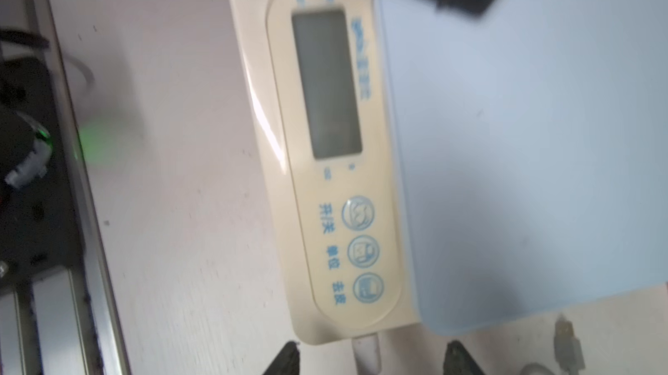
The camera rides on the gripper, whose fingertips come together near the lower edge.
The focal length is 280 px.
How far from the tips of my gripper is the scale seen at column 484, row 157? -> About 8 cm from the scale seen at column 484, row 157.
